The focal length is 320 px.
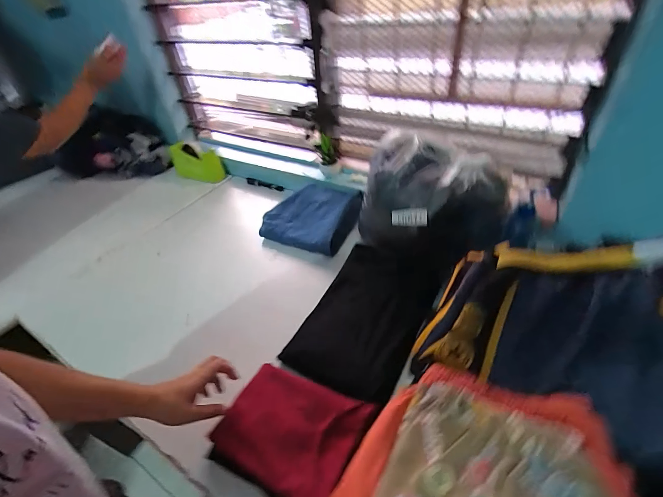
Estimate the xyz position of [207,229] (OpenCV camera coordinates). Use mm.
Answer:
(-352, -55, 902)

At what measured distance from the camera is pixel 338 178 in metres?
0.921

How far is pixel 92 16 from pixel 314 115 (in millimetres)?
751

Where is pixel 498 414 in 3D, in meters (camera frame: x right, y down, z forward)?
(0.149, 0.148, 0.284)

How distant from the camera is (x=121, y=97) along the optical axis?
3.586 ft

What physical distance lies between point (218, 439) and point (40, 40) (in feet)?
4.706

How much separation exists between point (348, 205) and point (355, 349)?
387 millimetres

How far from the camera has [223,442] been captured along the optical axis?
45.6 cm

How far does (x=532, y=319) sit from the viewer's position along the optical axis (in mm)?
371

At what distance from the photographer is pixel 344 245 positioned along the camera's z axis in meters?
0.781

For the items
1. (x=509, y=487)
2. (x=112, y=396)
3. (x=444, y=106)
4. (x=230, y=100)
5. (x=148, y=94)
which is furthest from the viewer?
(x=230, y=100)

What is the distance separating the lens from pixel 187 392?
42.3cm

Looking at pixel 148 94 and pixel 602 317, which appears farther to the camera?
pixel 148 94

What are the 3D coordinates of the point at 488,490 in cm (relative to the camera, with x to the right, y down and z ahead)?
(13.0, 20.0, 26.2)

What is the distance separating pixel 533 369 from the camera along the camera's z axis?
356 millimetres

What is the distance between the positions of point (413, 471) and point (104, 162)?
1.329m

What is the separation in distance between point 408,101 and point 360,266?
1.712 feet

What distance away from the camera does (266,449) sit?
1.426 feet

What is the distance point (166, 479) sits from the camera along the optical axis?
103.7 cm

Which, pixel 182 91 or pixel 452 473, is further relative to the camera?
pixel 182 91

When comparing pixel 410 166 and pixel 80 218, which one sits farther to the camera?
pixel 80 218

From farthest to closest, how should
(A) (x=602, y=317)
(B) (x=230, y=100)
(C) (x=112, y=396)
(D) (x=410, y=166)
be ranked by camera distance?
1. (B) (x=230, y=100)
2. (D) (x=410, y=166)
3. (C) (x=112, y=396)
4. (A) (x=602, y=317)

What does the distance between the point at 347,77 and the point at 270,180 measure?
403mm
